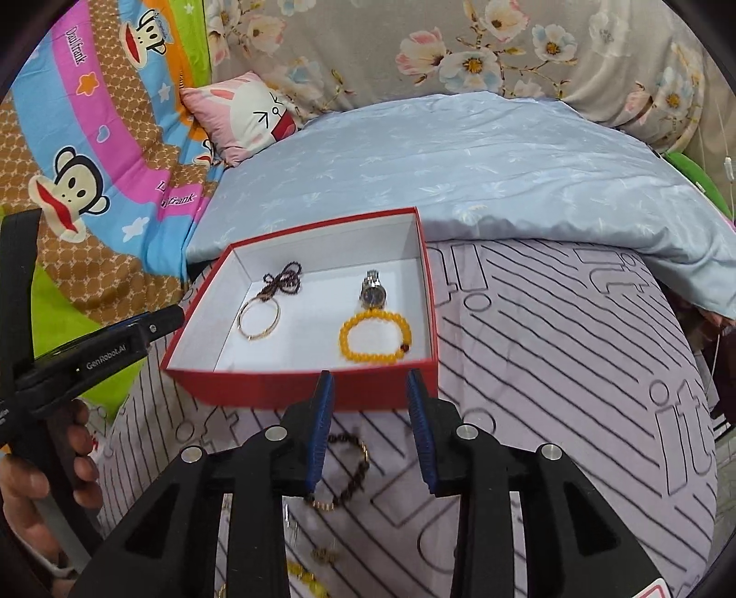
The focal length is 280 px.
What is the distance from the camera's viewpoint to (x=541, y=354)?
20.4 centimetres

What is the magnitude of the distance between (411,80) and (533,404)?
1.043 m

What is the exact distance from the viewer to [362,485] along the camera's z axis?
170 mm

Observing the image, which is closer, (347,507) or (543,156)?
(347,507)

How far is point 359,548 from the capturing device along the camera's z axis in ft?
0.458

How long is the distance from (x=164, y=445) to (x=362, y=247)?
30.7 cm

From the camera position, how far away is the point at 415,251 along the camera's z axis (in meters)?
0.313

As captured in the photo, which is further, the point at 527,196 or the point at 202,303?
the point at 527,196

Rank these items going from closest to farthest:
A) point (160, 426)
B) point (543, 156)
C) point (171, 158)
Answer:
point (160, 426), point (543, 156), point (171, 158)

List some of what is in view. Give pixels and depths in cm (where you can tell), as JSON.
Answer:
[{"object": "striped bedsheet", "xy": [575, 367], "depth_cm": 18.6}, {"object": "dark beaded bracelet", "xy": [354, 480]}]

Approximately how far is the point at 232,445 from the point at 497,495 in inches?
8.93

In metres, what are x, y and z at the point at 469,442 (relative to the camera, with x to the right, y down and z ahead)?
(0.028, 0.037, 0.071)

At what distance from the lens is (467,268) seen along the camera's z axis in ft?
0.950

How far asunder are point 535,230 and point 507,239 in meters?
0.037

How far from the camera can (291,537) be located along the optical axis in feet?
0.491

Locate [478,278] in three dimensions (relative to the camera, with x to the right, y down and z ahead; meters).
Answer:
(0.111, -0.032, 0.276)

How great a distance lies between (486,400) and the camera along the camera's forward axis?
19.2 cm

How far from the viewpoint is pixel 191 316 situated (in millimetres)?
245
